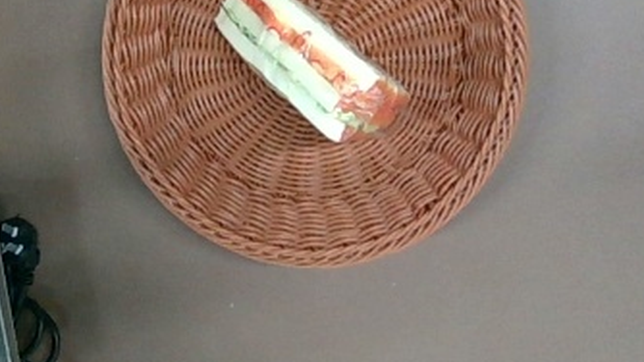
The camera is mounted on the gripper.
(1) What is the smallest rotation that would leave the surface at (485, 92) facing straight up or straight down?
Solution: 59°.
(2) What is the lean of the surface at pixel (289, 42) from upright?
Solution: 50°.
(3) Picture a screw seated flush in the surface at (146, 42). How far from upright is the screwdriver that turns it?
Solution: 60°.
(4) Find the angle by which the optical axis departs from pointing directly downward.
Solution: 15°.
